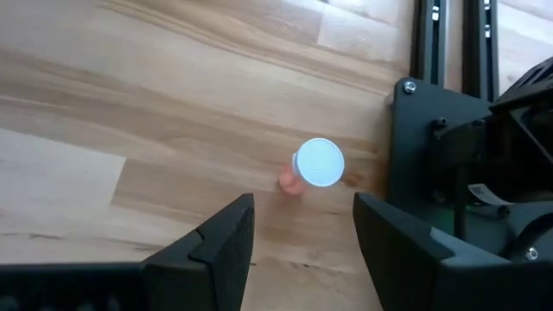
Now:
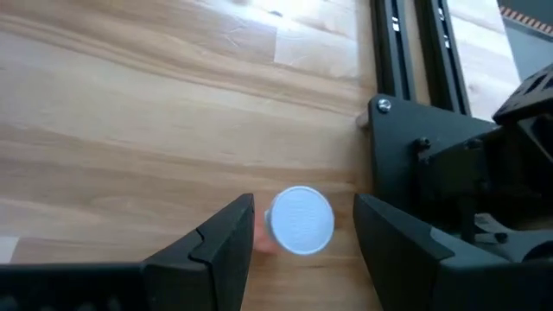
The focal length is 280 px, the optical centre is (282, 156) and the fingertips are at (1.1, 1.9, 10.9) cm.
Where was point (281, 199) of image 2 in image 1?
[306, 145]
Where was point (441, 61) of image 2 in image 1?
[477, 50]
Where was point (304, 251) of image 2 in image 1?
[319, 184]
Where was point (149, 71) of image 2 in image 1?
[213, 45]
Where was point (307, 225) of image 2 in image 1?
[322, 166]
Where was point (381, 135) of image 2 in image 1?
[402, 113]
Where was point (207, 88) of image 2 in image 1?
[259, 62]
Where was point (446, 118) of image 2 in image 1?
[468, 103]
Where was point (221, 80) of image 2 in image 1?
[270, 57]
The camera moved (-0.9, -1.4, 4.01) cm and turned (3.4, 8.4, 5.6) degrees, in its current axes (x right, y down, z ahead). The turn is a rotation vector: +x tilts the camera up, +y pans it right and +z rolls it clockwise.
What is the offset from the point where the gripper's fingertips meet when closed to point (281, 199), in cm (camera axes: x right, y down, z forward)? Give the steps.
Match in image 1: (306, 145)
Lens distortion: small
Corrected for the turn = (306, 145) rotated by (-3.4, -8.4, -5.6) degrees = (265, 161)
Disparity in y = 161 - 199 = -38 px
Pixels from centre = 161 - 156 = 5 px
Depth = (focal length * move down - pixels from centre * move ahead) / disparity = (280 * (-1.4) - 5 * 4.01) / (-38) = (-392 - 20.05) / (-38) = -412.05 / (-38) = 10.8 cm
Right of the camera = (x - centre x) * depth / focal length = (281 - 282) * 10.8 / 280 = 0.0 cm
Down from the camera = (y - centre y) * depth / focal length = (199 - 156) * 10.8 / 280 = 1.7 cm
Offset = (right, down, depth) - fingertips = (0.0, 1.7, 10.8) - (1.1, 1.9, 10.9) = (-1.1, -0.2, -0.1) cm
Between the fingers? yes
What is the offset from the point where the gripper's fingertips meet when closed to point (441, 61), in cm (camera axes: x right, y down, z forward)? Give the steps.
Match in image 1: (477, 50)
Lens distortion: small
Corrected for the turn = (477, 50) rotated by (-3.4, -8.4, -5.6) degrees = (409, 62)
Disparity in x = 409 - 441 = -32 px
Pixels from centre = 409 - 282 = 127 px
Depth = (focal length * move right - pixels from centre * move ahead) / disparity = (280 * (-0.9) - 127 * 4.01) / (-32) = (-252 - 509.27) / (-32) = -761.27 / (-32) = 23.8 cm
Right of the camera = (x - centre x) * depth / focal length = (441 - 282) * 23.8 / 280 = 13.5 cm
Down from the camera = (y - centre y) * depth / focal length = (61 - 156) * 23.8 / 280 = -8.1 cm
Offset = (right, down, depth) - fingertips = (13.5, -8.1, 23.8) - (1.1, 1.9, 10.9) = (12.4, -10.0, 12.9) cm
Between the fingers? no
